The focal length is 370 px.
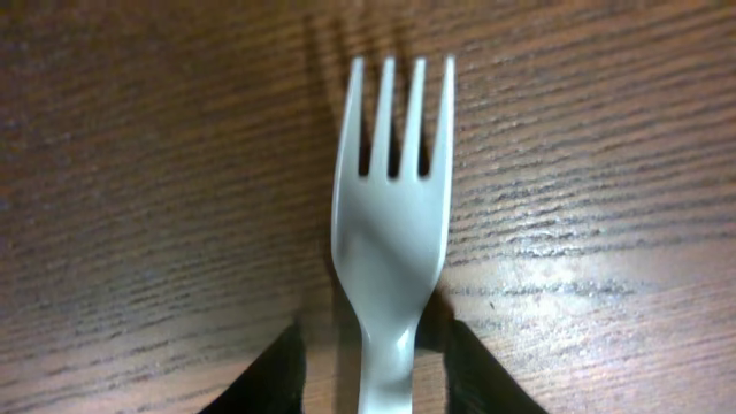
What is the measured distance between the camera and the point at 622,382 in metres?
0.11

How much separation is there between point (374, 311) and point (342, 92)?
0.05 meters

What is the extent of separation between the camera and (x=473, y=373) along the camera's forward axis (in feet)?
0.22

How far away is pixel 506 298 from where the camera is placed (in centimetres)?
9.4

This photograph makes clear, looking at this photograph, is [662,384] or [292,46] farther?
[662,384]

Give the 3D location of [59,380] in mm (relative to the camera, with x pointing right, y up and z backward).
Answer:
(-81, -46, -97)

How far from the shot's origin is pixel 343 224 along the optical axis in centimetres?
8.4

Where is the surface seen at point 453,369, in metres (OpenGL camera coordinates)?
(0.020, -0.036, -0.082)

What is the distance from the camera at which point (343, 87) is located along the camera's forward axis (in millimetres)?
76

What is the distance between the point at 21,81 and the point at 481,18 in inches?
3.62

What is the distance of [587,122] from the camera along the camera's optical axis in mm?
81

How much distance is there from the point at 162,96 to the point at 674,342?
142mm

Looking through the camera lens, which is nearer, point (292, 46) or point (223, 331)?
point (292, 46)

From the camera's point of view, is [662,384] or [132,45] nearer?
[132,45]

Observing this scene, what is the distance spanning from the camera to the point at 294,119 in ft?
0.26

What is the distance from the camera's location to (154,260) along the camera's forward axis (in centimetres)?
8.7

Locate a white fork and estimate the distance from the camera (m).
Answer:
[391,243], 0.085 m

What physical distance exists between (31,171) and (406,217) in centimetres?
8.2
